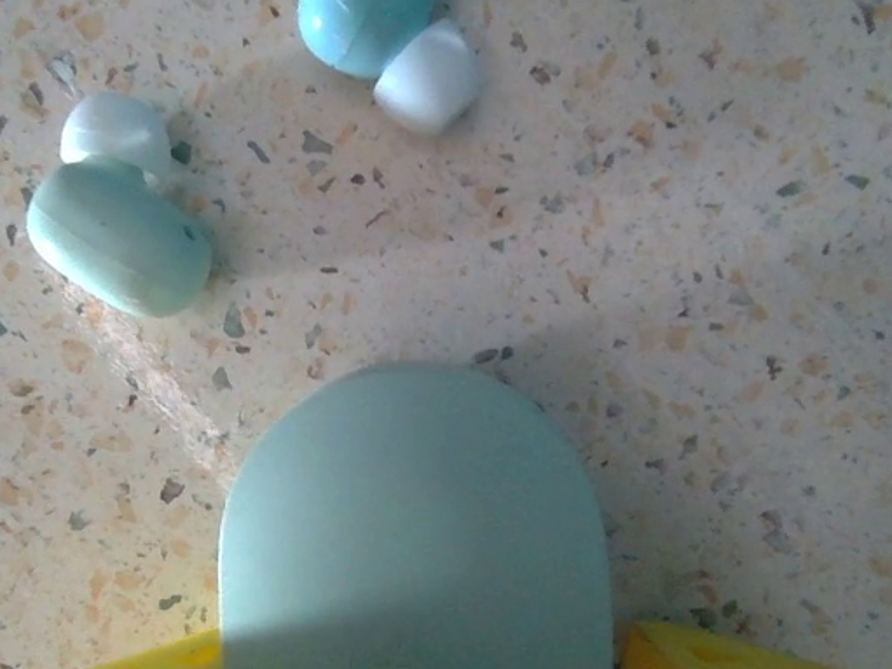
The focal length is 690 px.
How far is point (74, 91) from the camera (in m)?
0.09
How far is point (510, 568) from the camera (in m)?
0.08
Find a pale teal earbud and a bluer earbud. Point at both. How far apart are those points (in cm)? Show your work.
Pale teal earbud: at (102, 227), depth ~ 7.7 cm
Bluer earbud: at (365, 25), depth ~ 7.4 cm
Difference across the image ~ 3.7 cm
Depth difference = 7.7 - 7.4 = 0.3 cm
Total distance = sqrt(difference across the image**2 + depth difference**2) = sqrt(3.7**2 + 0.3**2) = 3.7 cm
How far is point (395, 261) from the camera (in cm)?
8.8
